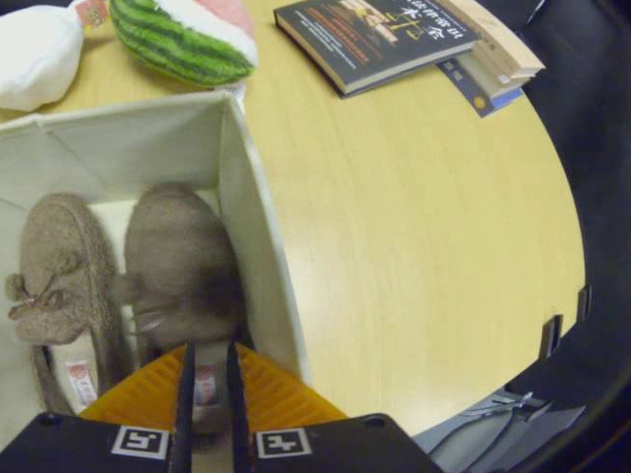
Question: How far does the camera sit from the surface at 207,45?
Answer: I'd say 213mm.

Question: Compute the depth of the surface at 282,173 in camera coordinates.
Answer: Approximately 304mm.

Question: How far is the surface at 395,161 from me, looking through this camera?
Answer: It's 357mm away.

